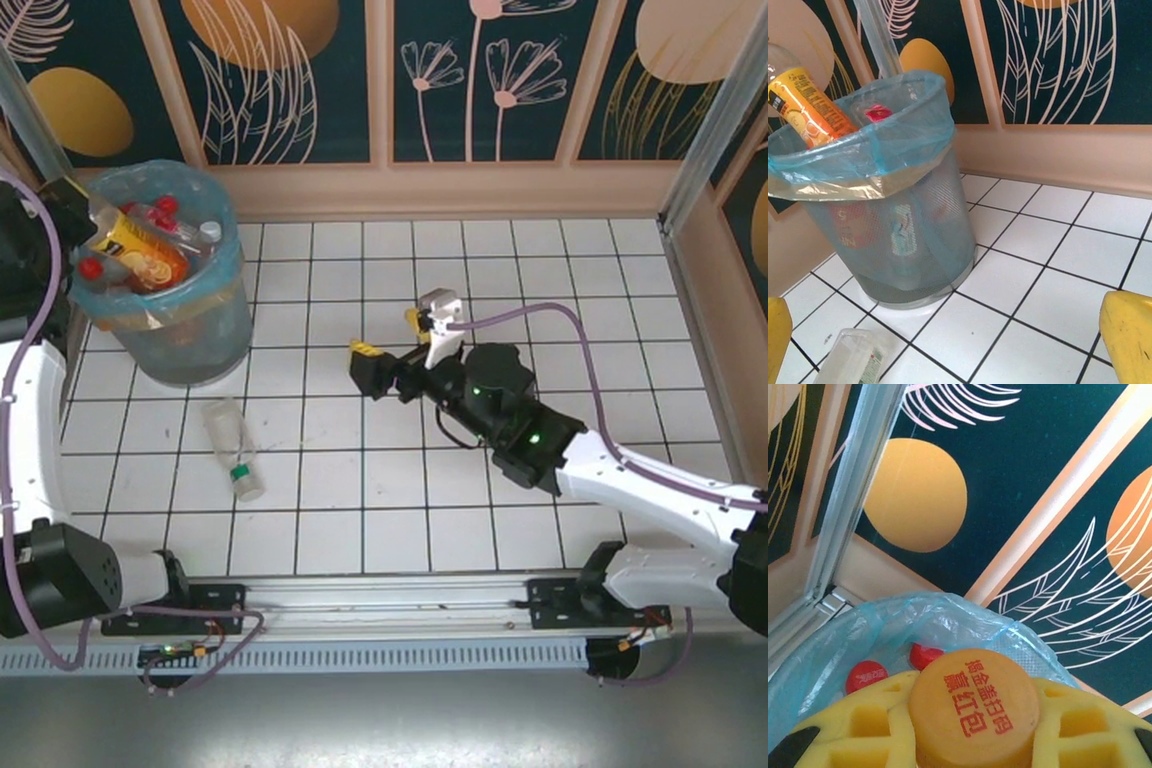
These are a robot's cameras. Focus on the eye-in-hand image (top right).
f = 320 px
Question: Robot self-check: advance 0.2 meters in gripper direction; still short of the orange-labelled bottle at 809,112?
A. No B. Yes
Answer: B

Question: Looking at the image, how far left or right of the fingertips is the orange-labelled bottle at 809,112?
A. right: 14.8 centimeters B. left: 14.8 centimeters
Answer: B

